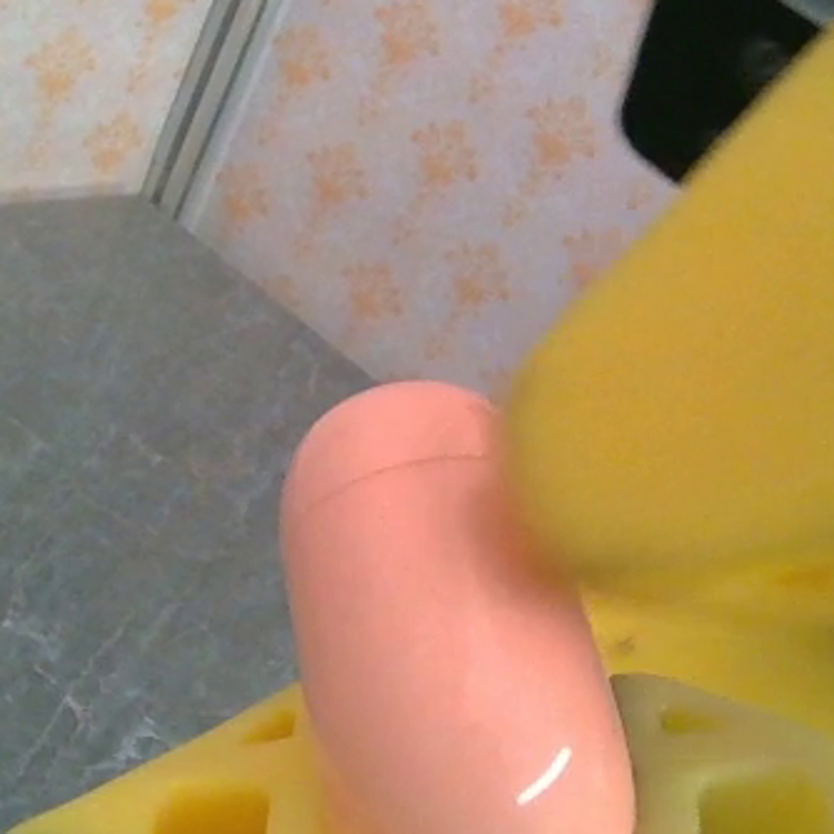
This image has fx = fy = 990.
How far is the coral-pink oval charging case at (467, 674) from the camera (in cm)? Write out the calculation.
Actual size ≈ 1.9 cm
Edge pixels: (308, 707), (597, 649)
Size in pixels = √((597 - 308)² + (707 - 649)²) = 295 px
Distance from the camera = focal length × actual size / size in pixels = 990 × 1.9 / 295 = 6.4 cm
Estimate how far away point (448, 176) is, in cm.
72.7
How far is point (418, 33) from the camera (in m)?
0.71
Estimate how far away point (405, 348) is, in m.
0.77
